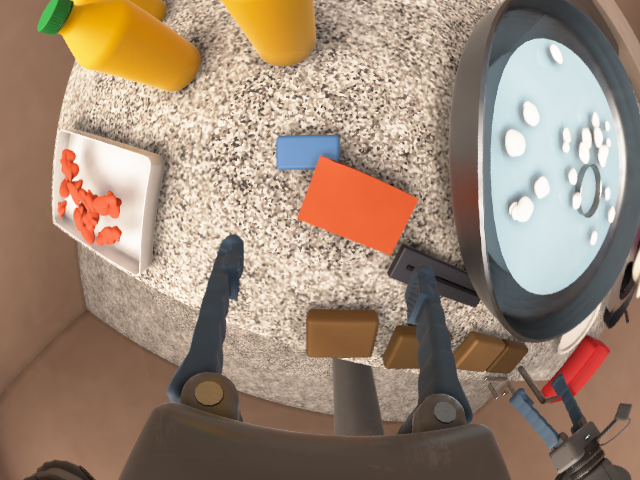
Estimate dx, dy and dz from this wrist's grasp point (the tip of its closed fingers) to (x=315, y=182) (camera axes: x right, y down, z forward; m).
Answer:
(-0.012, -0.099, 0.146)

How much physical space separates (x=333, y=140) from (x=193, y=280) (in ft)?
1.162

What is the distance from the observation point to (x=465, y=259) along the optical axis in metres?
0.285

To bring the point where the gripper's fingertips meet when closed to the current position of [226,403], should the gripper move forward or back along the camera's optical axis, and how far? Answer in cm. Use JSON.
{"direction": "back", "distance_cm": 12.0}

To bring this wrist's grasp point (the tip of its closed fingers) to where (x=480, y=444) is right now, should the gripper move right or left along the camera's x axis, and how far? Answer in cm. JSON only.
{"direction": "right", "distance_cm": 3.8}

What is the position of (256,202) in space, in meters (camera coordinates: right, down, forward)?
(-0.099, -0.059, 0.366)

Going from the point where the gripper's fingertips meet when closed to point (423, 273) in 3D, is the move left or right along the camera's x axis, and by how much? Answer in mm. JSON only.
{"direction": "right", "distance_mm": 67}

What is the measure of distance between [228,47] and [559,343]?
3.916ft

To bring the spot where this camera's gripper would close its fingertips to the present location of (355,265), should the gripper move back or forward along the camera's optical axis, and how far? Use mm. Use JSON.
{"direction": "forward", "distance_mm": 223}

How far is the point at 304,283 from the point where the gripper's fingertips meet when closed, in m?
0.244

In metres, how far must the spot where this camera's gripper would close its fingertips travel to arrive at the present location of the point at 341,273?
0.233

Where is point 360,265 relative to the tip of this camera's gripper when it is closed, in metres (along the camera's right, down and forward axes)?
(0.062, 0.022, 0.223)

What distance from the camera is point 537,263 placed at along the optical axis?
30.4 centimetres

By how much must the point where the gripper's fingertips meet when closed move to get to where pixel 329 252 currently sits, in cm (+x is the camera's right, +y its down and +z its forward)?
(0.9, -0.1, 21.6)

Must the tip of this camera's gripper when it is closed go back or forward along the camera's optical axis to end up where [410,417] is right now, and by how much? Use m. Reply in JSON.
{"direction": "back", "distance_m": 0.107}

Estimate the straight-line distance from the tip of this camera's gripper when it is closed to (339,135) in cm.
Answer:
23.4

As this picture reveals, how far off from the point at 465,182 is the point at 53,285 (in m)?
2.242

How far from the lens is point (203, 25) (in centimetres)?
25.9

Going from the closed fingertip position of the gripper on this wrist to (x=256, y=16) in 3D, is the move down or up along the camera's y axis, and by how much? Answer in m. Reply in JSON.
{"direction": "up", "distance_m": 0.229}

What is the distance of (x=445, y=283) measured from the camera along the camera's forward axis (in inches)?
14.82
